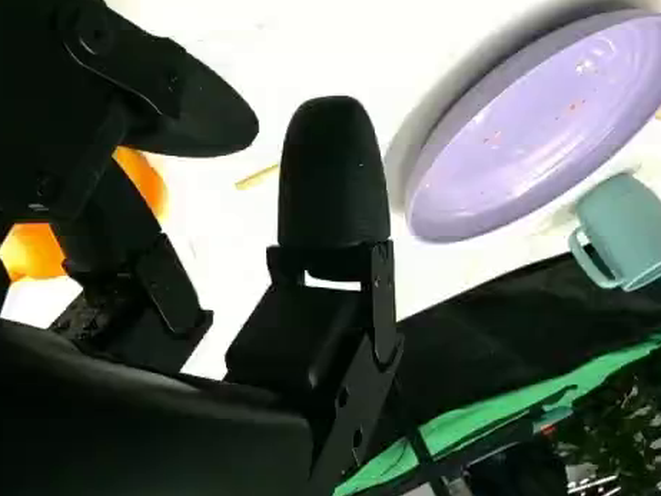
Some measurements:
The picture puts the spot at pixel 565,232 at a depth of 62.9 cm.
The picture puts the spot at pixel 431,416 at a depth of 93.1 cm.
The picture puts the spot at pixel 500,77 at a depth of 28.6 cm.
